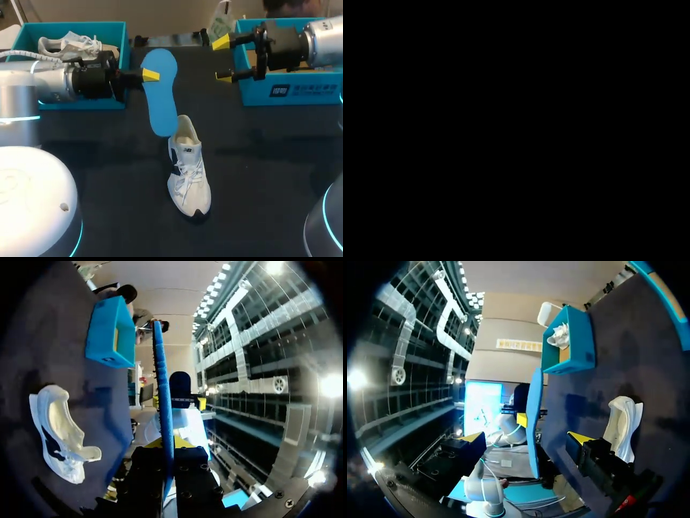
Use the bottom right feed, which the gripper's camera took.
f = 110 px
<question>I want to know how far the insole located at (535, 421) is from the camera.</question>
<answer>Approximately 19.9 centimetres.</answer>
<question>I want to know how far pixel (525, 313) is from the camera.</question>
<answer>Approximately 195.2 centimetres.</answer>
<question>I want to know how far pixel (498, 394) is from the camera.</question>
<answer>Approximately 186.7 centimetres.</answer>
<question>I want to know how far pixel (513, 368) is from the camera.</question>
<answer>Approximately 207.7 centimetres.</answer>
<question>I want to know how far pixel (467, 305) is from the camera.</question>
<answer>Approximately 417.5 centimetres.</answer>
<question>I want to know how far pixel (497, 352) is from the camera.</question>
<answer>Approximately 211.5 centimetres.</answer>
